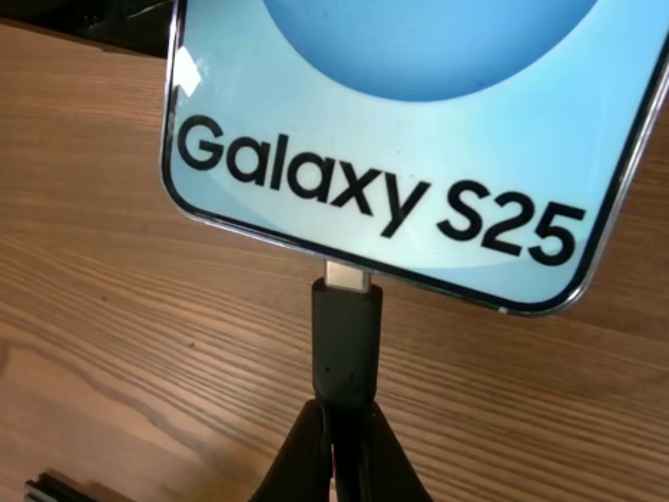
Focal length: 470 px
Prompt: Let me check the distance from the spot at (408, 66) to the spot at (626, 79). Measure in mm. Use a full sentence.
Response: The segment joining the spot at (408, 66) and the spot at (626, 79) has a length of 28 millimeters.

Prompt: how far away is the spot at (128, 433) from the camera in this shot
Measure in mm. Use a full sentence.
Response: From where the picture was taken, the spot at (128, 433) is about 419 millimeters away.

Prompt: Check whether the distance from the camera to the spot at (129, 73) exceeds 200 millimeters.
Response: Yes.

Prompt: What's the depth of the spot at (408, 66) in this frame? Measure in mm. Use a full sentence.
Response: The spot at (408, 66) sits 64 millimeters from the camera.

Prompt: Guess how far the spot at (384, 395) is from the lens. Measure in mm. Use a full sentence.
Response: The photo places the spot at (384, 395) at a depth of 317 millimeters.

